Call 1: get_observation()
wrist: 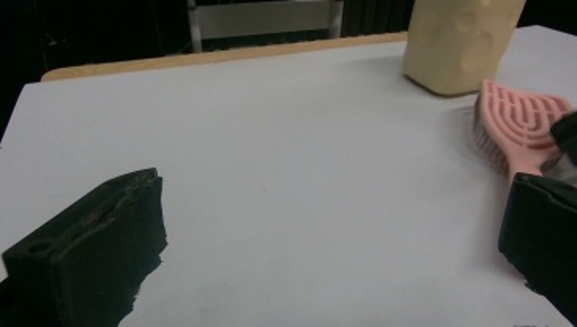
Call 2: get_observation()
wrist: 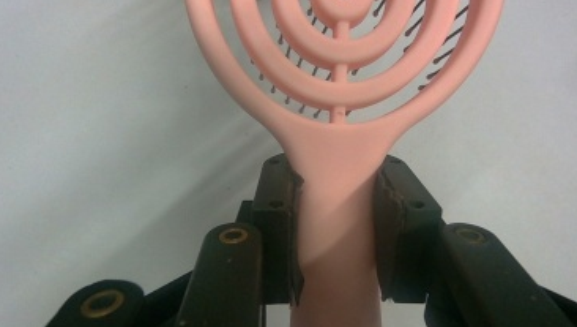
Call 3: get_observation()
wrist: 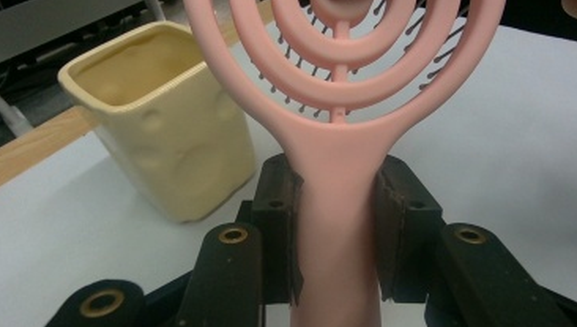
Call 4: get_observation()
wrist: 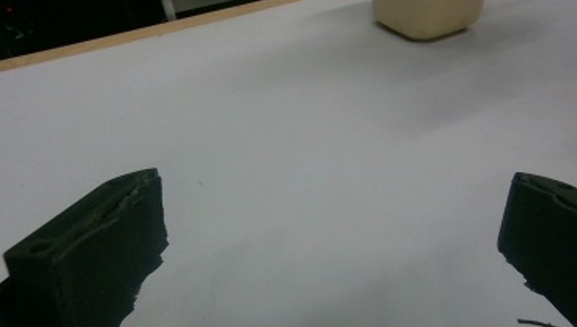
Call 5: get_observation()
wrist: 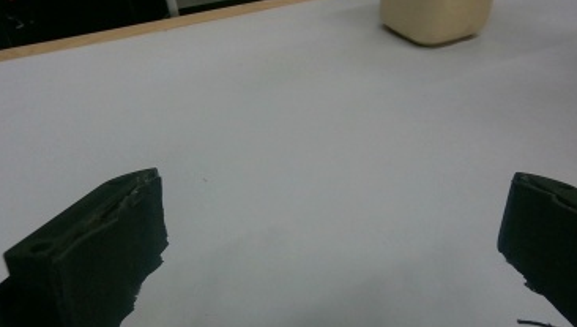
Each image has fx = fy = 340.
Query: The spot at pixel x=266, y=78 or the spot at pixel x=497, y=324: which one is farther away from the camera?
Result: spot at pixel x=266, y=78
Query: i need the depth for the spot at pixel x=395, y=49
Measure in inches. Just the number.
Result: 12.4
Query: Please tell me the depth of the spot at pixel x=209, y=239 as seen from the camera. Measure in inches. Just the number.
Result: 6.6
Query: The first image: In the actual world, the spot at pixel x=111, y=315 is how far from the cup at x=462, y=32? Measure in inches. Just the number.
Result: 14.1
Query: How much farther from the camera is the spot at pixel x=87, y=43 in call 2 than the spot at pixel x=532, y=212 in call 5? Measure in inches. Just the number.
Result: 4.4
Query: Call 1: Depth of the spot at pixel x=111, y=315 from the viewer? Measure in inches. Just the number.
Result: 2.6
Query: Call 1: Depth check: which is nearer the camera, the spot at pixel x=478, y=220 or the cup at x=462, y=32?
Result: spot at pixel x=478, y=220
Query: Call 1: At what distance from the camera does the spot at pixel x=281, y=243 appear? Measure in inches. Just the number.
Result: 7.9
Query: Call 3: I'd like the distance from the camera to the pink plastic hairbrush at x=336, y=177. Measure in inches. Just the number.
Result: 3.1
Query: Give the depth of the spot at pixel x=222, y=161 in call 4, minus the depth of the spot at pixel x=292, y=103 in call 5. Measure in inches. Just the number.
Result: -1.7
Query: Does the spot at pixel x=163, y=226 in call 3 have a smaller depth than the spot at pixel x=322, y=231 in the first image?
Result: no
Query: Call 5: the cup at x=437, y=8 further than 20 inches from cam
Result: no
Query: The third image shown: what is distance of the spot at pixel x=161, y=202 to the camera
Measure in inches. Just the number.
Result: 9.4
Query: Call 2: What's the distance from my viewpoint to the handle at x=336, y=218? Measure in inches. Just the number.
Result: 3.1
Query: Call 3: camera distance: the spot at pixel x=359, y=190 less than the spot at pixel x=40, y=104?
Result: yes
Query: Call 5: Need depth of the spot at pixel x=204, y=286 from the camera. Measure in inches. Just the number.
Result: 5.9
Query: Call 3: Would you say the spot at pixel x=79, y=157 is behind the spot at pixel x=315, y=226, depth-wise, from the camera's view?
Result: yes
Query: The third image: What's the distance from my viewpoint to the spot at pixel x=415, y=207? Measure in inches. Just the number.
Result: 2.6
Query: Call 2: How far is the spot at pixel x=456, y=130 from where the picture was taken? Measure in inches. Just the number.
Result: 7.2
